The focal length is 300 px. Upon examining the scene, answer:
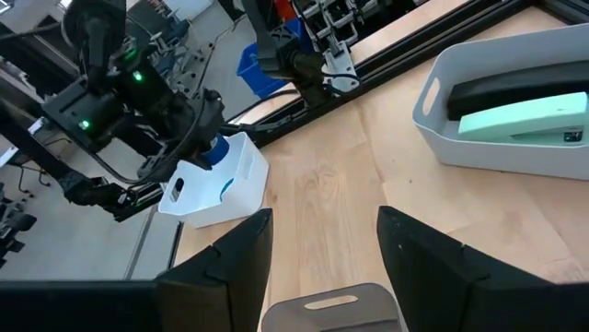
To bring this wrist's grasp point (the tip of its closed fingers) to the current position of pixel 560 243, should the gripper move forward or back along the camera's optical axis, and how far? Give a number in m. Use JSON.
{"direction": "forward", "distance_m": 0.160}

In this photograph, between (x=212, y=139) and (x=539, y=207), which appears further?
(x=212, y=139)

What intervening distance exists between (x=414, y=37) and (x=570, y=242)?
0.410 metres

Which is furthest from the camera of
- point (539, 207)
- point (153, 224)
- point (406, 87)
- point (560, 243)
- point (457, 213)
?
point (153, 224)

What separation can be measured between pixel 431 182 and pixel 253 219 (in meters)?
0.338

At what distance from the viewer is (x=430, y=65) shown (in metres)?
0.502

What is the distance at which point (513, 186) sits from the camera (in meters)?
0.319

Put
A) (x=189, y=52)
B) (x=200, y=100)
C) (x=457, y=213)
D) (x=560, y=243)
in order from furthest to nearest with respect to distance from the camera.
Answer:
(x=189, y=52) > (x=200, y=100) > (x=457, y=213) > (x=560, y=243)

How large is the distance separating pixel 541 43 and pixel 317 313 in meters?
0.373

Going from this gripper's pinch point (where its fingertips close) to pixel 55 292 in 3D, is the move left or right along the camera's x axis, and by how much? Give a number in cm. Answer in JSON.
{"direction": "left", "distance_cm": 3.9}

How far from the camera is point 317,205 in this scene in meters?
0.460

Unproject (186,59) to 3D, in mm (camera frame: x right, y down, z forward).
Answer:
(-1726, -1714, 4658)

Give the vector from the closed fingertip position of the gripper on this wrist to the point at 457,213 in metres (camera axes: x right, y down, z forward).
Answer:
(0.173, 0.032, 0.226)

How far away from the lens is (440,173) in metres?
0.376

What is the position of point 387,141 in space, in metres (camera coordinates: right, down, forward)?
(0.141, -0.041, 0.457)

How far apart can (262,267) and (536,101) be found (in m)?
0.349

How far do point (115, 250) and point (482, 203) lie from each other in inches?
111.03

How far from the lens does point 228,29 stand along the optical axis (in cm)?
483.5

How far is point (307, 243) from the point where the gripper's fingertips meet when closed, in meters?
0.330

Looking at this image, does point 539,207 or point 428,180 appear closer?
point 539,207

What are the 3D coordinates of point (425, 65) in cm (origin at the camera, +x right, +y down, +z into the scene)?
(22.4, -17.8, 51.0)

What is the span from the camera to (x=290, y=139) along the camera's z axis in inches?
23.83

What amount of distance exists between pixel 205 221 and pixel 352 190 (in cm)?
29.5

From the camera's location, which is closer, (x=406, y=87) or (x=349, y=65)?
(x=406, y=87)

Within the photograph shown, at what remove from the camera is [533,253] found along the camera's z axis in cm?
27.6

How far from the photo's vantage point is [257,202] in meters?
0.530

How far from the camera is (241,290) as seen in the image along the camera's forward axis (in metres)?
0.067
